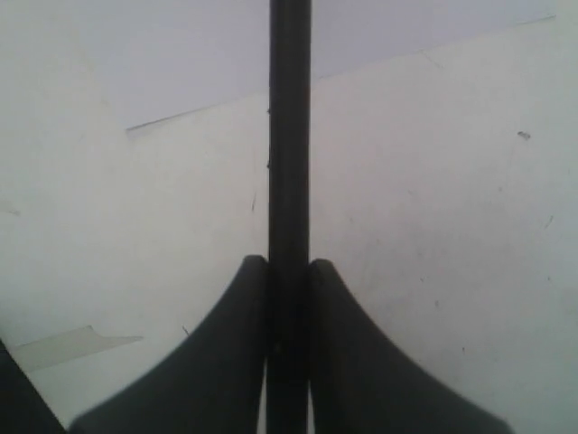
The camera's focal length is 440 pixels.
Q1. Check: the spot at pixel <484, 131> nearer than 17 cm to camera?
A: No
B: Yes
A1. A

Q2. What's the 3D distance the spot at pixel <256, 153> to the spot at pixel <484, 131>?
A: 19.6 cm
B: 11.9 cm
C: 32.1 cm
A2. B

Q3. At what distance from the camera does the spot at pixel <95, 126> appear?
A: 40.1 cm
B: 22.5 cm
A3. B

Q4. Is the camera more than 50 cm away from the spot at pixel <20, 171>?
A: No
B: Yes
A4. A

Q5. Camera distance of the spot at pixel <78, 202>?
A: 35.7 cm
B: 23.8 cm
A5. B

